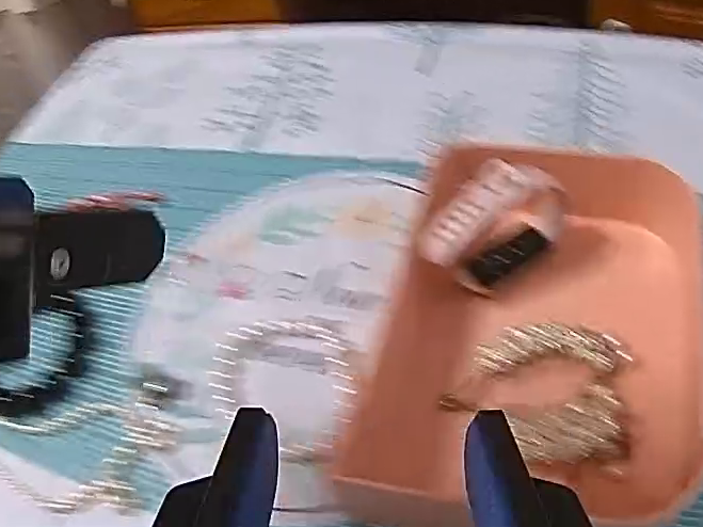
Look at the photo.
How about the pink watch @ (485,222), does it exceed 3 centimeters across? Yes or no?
Yes
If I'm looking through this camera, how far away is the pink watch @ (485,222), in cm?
It's 27.7 centimeters away.
